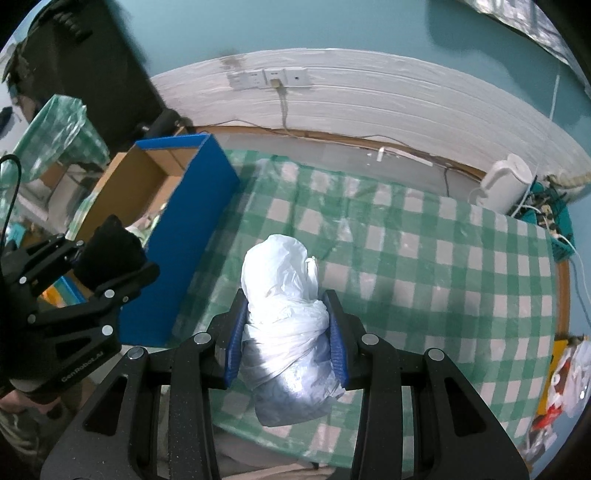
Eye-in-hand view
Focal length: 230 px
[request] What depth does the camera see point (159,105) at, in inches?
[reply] It's roughly 38 inches from the lens.
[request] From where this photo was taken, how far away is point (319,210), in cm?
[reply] 33 centimetres.
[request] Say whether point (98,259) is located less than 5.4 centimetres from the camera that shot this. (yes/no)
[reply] no
